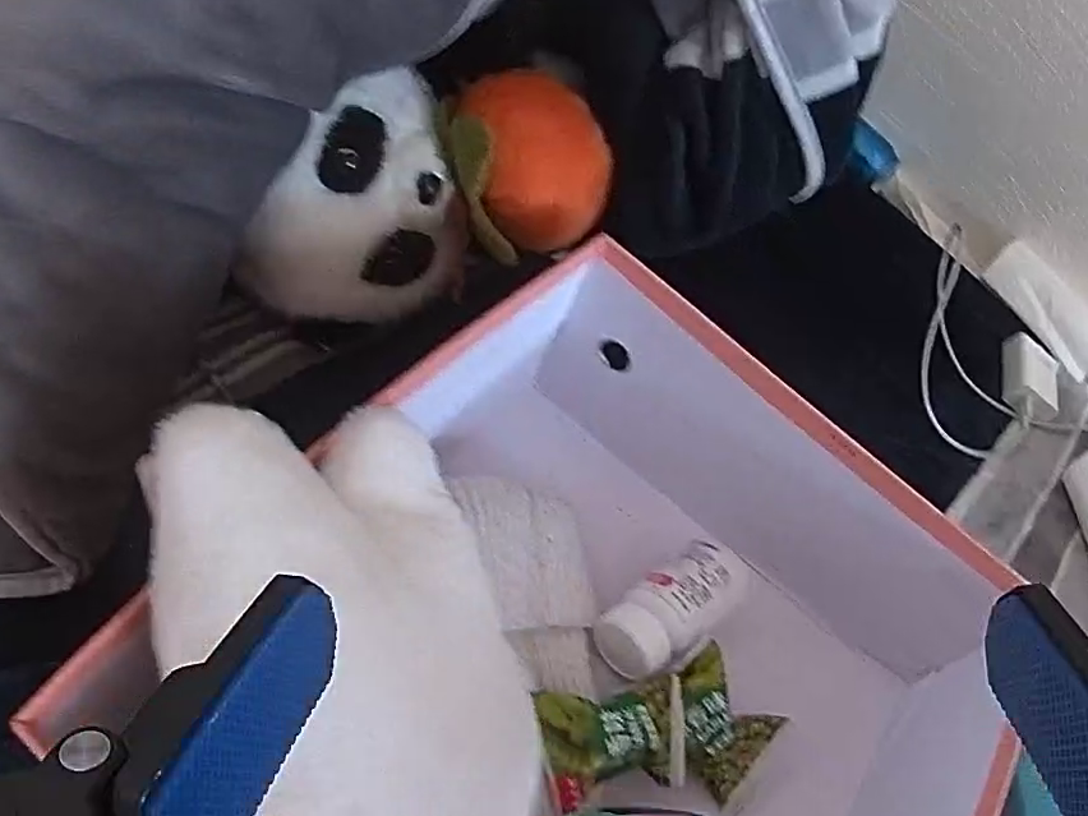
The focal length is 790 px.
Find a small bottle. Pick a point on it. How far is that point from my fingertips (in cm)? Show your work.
Where the fingertips would meet: pixel (650, 560), depth ≈ 13.1 cm
Small bottle: pixel (676, 607), depth ≈ 37.8 cm
Ahead = object depth − fingertip depth = 37.8 − 13.1 = 24.7 cm
Right of the fingertips ≈ 1.2 cm
Down from the fingertips ≈ 9.0 cm
Distance = √(ahead² + right² + down²) = √(24.7² + 1.2² + 9.0²) = 26.3 cm
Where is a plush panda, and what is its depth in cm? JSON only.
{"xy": [356, 233], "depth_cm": 38.4}
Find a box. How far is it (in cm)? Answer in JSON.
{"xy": [590, 387], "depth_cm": 45.0}
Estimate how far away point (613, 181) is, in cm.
42.9
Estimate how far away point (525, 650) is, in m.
0.345
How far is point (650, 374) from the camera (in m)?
0.421
